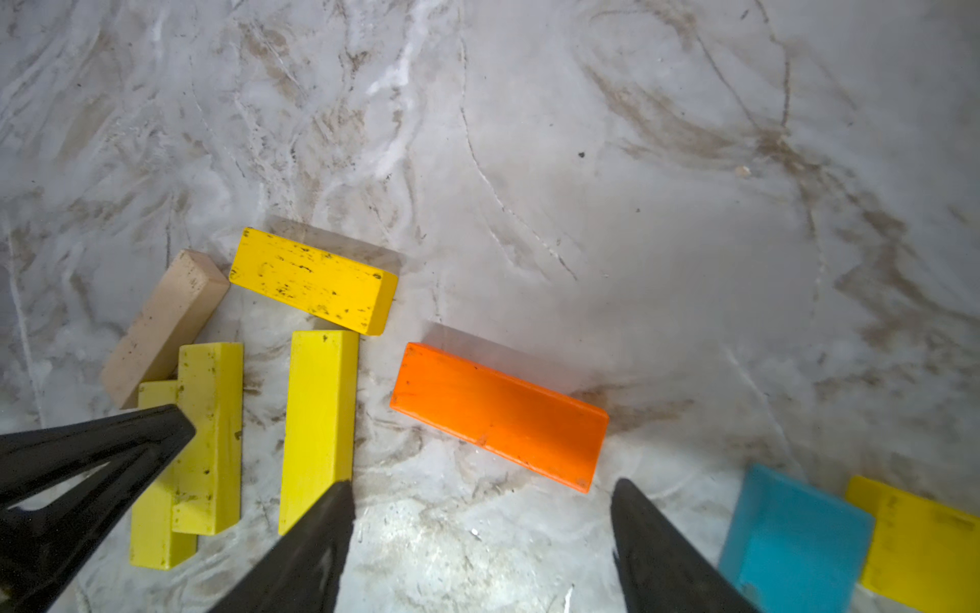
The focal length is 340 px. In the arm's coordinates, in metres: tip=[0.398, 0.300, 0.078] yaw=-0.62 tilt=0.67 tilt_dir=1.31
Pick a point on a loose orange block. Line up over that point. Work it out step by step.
Loose orange block: at (499, 414)
Going straight down, the gripper lands at: (515, 458)
Error right in the image ~ -0.006 m
Error up in the image ~ 0.015 m
Image right, in the arm's axes = (cos(yaw), sin(yaw)) = (cos(-0.62), sin(-0.62)) = (0.814, -0.581)
Image up, in the arm's axes = (-sin(yaw), cos(yaw)) = (0.581, 0.814)
Move = error right * image right + error up * image up = -0.006 * (0.814, -0.581) + 0.015 * (0.581, 0.814) = (0.004, 0.016) m
Goal = tip + move = (0.398, 0.300) + (0.004, 0.016) = (0.402, 0.316) m
Distance to move = sqrt(0.004**2 + 0.016**2) = 0.016 m
Lined up before the move (within 0.02 m)? 0.016 < 0.02, so yes
